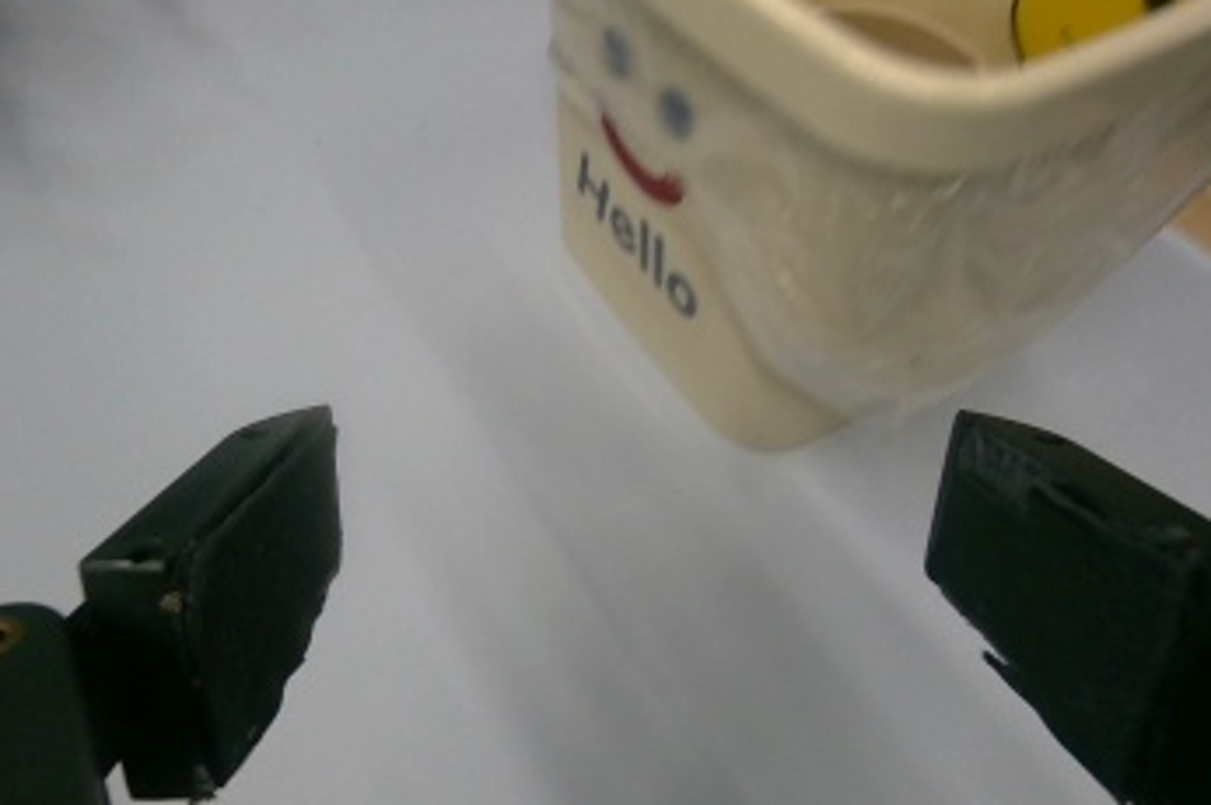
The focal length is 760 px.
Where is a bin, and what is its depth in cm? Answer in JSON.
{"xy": [866, 173], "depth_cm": 15.2}
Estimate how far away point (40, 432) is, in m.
0.266
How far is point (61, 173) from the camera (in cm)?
33.2
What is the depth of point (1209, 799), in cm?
6.5
